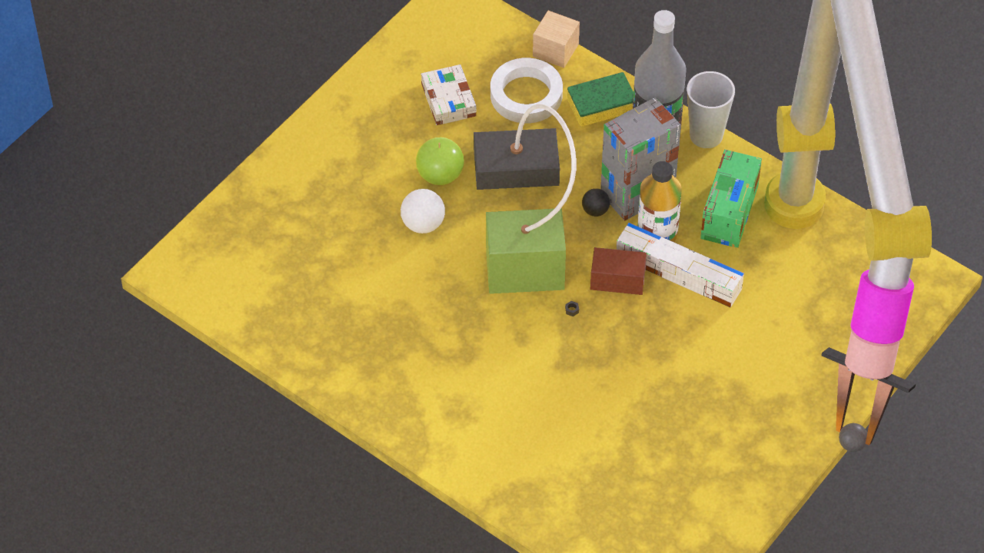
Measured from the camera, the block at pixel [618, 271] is 3.93 m away.
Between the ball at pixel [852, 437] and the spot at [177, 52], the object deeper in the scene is the spot at [177, 52].
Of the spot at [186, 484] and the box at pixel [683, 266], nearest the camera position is the box at pixel [683, 266].
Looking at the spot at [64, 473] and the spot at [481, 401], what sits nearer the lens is the spot at [481, 401].
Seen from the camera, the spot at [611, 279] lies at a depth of 3.94 m.
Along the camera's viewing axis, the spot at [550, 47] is 4.19 m out.
